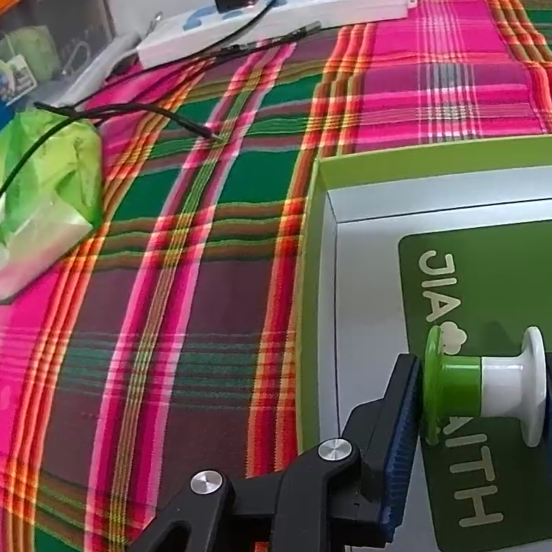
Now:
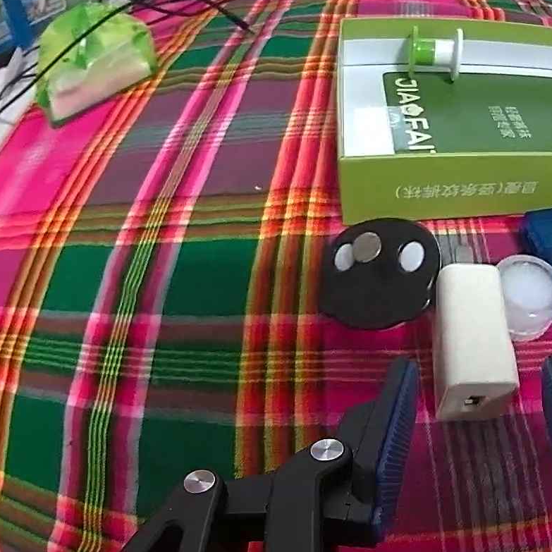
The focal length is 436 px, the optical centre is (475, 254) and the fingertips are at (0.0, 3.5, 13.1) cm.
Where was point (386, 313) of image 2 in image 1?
out of view
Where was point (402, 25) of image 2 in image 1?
[426, 149]
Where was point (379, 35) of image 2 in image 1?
[389, 178]
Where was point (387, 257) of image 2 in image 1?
out of view
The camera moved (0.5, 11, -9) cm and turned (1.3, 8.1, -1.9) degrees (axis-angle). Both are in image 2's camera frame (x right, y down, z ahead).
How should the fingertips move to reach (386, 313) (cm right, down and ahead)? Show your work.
In image 1: out of view, so can't triangulate
Depth by eye ≈ 13.7 cm
Right of the camera = (x - centre x) × depth / focal length = (386 - 475) × 13.7 / 436 = -2.8 cm
Down from the camera = (y - centre y) × depth / focal length = (313 - 254) × 13.7 / 436 = 1.9 cm
From the fingertips = (right, down, depth) - fingertips = (-2.8, 1.9, 13.7) - (0.0, 3.5, 13.1) = (-2.8, -1.6, 0.6) cm
Is that point where the fingertips would close? maybe
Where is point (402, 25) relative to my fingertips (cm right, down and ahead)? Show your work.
In image 1: (426, 149)
Lens distortion: too large to triangulate
Depth by eye ≈ 24.1 cm
Right of the camera ≈ -4.5 cm
Down from the camera ≈ -14.3 cm
From the fingertips = (right, down, depth) - fingertips = (-4.5, -14.3, 24.1) - (0.0, 3.5, 13.1) = (-4.5, -17.8, 11.0) cm
Is that point where the fingertips would close? no
